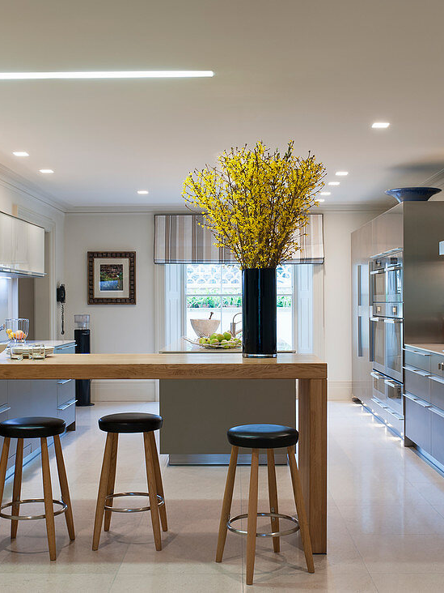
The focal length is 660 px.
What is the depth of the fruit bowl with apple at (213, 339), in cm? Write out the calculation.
Edge pixels: (186, 341), (240, 338)
Real span ≈ 36.6 cm
Span in the image = √((240 - 186)² + (341 - 338)²) = 54 px
Depth = focal length · real span / span in the image = 660 · 36.6 / 54 = 447.3 cm
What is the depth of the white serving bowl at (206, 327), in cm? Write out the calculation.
Edge pixels: (190, 322), (220, 322)
Real span ≈ 24.2 cm
Span in the image = 220 - 190 = 30 px
Depth = focal length · real span / span in the image = 660 · 24.2 / 30 = 532.4 cm
